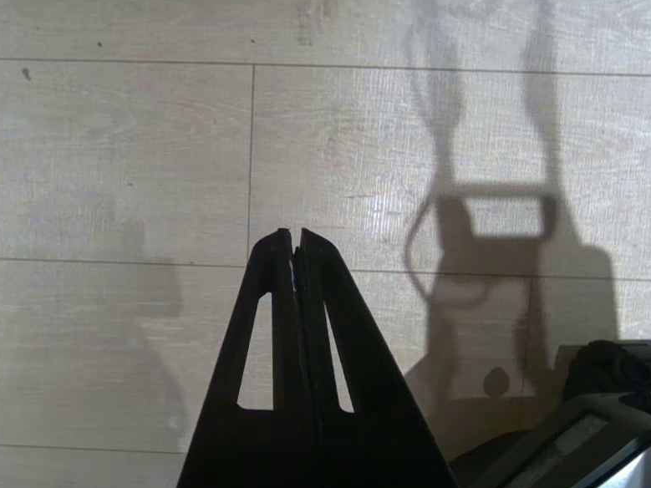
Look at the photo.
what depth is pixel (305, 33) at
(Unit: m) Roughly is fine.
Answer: 0.53m
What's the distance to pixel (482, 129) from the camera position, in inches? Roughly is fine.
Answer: 22in
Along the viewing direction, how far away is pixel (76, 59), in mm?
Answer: 505mm
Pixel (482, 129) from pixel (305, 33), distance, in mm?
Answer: 193mm
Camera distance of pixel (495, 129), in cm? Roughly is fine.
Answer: 56cm
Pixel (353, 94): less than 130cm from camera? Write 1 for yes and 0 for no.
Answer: 1
